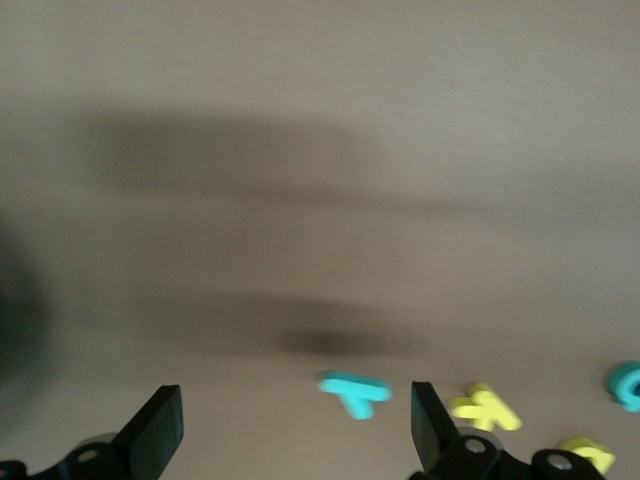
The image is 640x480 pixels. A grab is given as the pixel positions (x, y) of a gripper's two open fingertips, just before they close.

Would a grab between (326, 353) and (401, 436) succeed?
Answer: No

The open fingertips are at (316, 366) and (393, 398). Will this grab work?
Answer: Yes

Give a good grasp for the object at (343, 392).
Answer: [[285, 365], [421, 401]]

